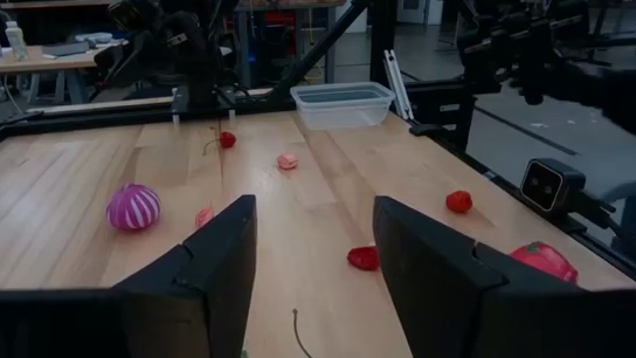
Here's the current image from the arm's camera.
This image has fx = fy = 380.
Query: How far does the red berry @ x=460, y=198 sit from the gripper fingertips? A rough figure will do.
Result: That's about 36 cm.
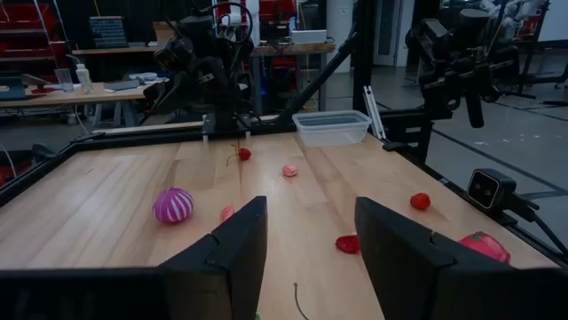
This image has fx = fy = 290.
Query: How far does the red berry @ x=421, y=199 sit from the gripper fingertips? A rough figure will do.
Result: That's about 36 cm.
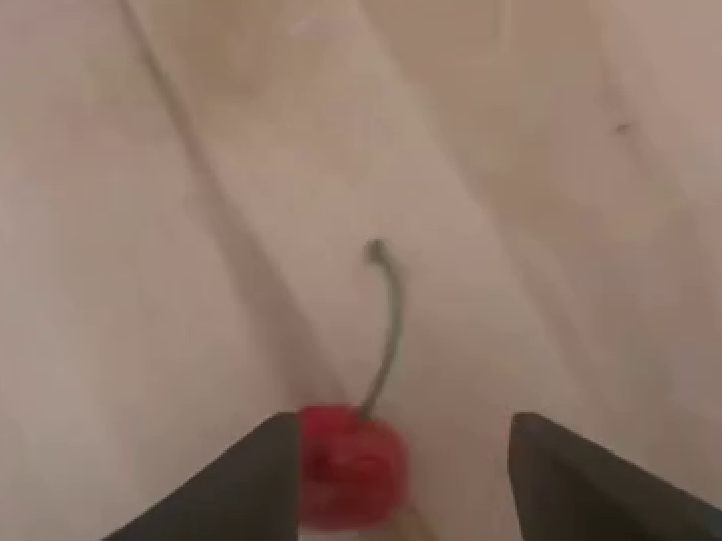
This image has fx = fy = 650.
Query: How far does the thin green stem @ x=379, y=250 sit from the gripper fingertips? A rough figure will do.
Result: That's about 5 cm.
